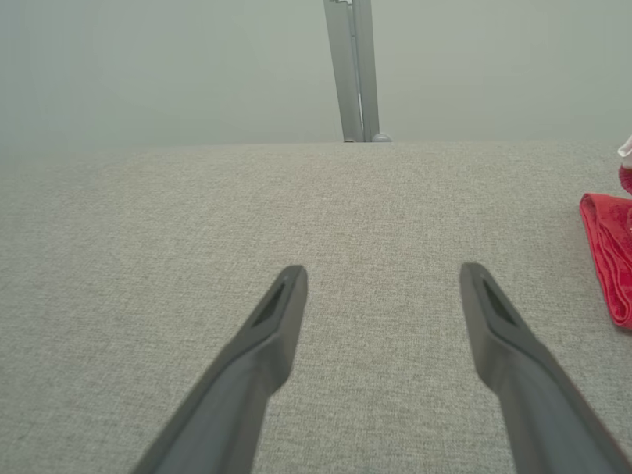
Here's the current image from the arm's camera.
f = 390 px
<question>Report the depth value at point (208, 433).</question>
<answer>2.6 in.</answer>
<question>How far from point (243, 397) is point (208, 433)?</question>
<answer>0.4 in.</answer>
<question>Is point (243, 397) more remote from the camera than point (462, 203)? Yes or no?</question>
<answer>No.</answer>
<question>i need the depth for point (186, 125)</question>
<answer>31.2 in.</answer>
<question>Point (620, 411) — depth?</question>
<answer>5.9 in.</answer>
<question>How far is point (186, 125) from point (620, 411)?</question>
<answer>31.6 in.</answer>
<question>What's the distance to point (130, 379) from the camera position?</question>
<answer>8.3 in.</answer>
